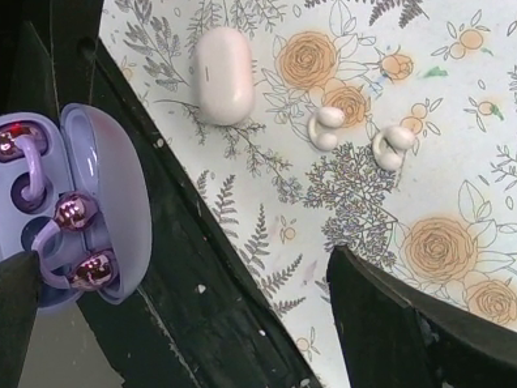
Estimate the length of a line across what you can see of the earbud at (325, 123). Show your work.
Real span ≈ 2.7 cm
Opposite edges: (318, 148), (330, 107)
Span in pixels = √((330 - 318)² + (148 - 107)²) = 43 px
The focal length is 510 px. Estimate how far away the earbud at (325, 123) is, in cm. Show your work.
Depth = focal length × real span / span in pixels = 510 × 2.7 / 43 = 32.0 cm
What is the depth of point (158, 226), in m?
0.38
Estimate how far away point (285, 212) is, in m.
0.34
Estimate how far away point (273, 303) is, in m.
0.34
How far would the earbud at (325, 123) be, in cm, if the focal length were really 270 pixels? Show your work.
Depth = focal length × real span / span in pixels = 270 × 2.7 / 43 = 17.0 cm
